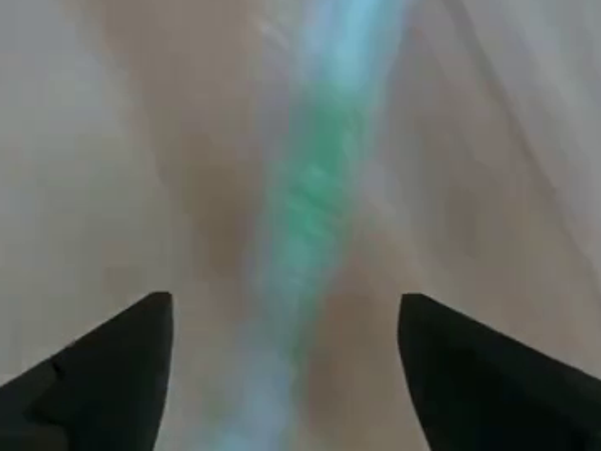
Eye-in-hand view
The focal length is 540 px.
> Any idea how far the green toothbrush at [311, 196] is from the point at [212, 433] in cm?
6.1 cm.
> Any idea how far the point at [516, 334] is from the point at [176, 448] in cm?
8.6 cm.
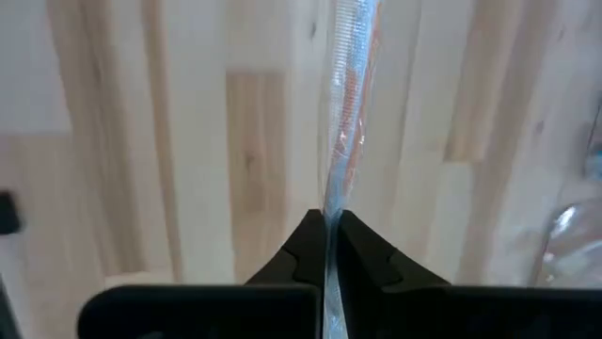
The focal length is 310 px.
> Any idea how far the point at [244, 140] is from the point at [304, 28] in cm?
7.8 cm.
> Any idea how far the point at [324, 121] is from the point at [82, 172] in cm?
14.9 cm.
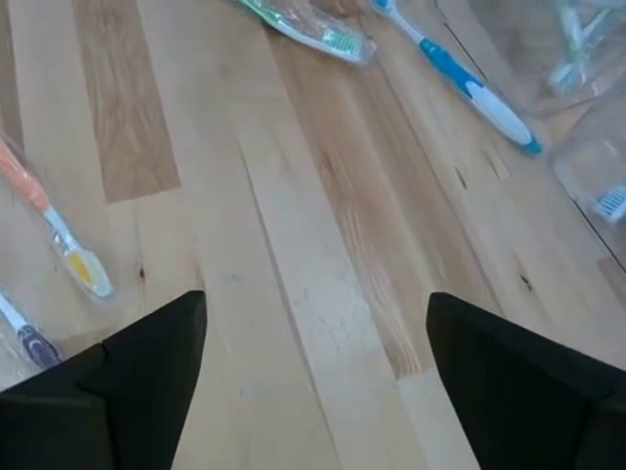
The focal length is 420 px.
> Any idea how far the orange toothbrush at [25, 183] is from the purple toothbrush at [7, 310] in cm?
7.8 cm.
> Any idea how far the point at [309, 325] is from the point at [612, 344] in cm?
18.2 cm.
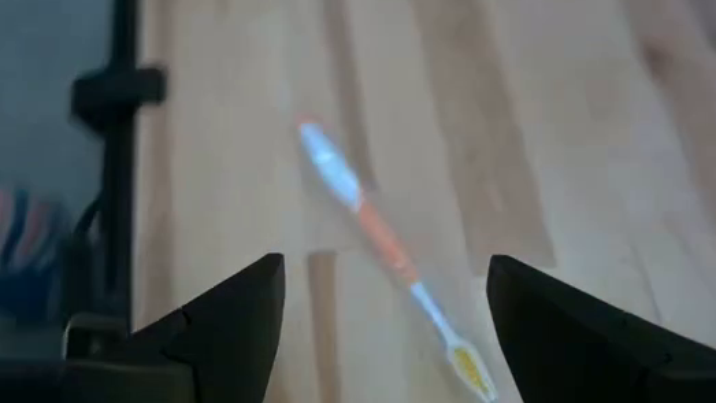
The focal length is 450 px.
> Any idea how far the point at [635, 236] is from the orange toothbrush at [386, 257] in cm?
13.5 cm.
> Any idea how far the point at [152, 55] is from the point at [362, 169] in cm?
16.1 cm.
